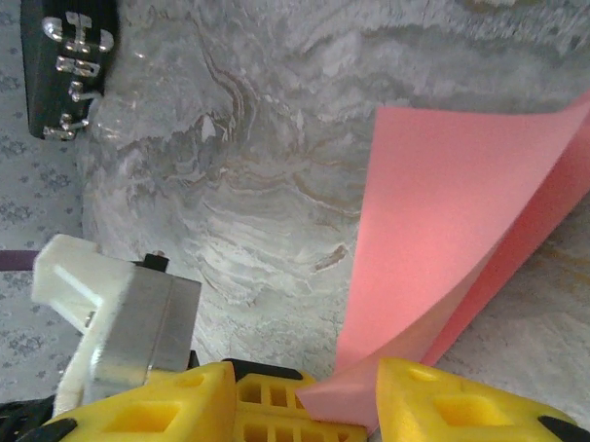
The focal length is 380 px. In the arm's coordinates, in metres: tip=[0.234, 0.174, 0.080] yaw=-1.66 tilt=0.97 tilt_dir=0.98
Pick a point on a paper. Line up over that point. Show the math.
Paper: at (447, 195)
Where the gripper would land: (439, 331)
Error right in the image ≈ -0.001 m
Error up in the image ≈ 0.046 m
Image right, in the arm's axes = (cos(yaw), sin(yaw)) = (cos(-1.66), sin(-1.66)) = (-0.089, -0.996)
Image up, in the arm's axes = (-sin(yaw), cos(yaw)) = (0.996, -0.089)
Move = error right × image right + error up × image up = -0.001 × (-0.089, -0.996) + 0.046 × (0.996, -0.089) = (0.046, -0.003) m
New position = tip + move = (0.234, 0.174) + (0.046, -0.003) = (0.280, 0.171) m
Length of the move = √(0.046² + (-0.003)²) = 0.046 m
Already lined up (within 0.02 m)? 0.046 ≥ 0.02, so no
